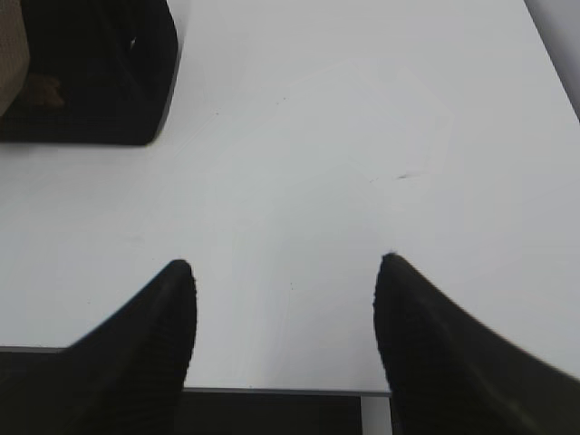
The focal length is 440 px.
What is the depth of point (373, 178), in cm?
39.9
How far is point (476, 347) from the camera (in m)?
0.077
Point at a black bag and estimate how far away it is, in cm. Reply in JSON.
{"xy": [110, 50], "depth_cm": 34.7}
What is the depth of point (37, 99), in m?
0.381
